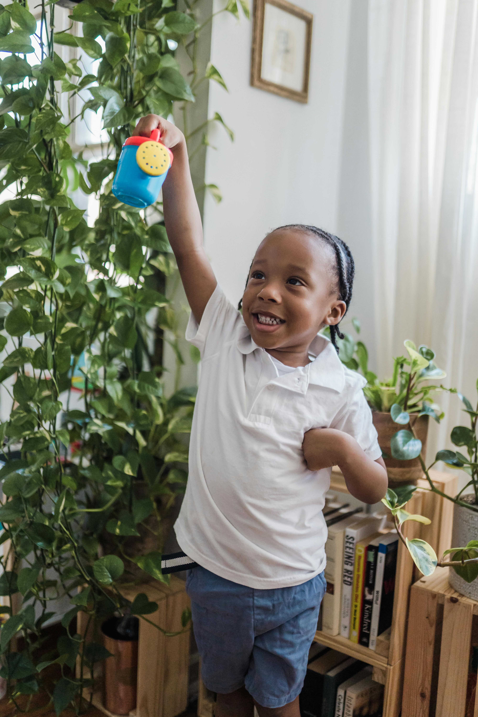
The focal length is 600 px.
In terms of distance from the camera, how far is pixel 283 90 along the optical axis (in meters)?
1.47

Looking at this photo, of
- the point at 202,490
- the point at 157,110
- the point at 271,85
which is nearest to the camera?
the point at 202,490

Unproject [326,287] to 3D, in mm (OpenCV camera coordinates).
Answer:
(134, -110, 932)

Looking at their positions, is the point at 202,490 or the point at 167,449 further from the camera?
the point at 167,449

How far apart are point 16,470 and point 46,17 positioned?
844 mm

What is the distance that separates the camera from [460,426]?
1161 millimetres

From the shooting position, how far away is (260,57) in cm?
141

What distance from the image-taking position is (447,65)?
138cm

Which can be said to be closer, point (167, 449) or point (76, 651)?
point (76, 651)

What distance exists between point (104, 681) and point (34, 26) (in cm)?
139

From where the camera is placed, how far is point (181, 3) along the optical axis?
136cm

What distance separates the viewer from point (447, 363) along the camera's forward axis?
4.52 feet

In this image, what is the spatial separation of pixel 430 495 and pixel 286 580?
487mm

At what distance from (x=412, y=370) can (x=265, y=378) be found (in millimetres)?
376

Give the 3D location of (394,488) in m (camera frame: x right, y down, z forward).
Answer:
(0.31, 0.26, 1.19)

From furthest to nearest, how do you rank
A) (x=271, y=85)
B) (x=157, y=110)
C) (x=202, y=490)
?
(x=271, y=85) → (x=157, y=110) → (x=202, y=490)

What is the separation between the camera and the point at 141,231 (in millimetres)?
1247

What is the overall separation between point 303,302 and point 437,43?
0.92 meters

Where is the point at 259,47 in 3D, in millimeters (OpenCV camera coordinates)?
(47, -721, 1401)

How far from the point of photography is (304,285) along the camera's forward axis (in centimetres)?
90

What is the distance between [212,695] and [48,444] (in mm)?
710

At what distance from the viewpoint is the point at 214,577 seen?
91 cm
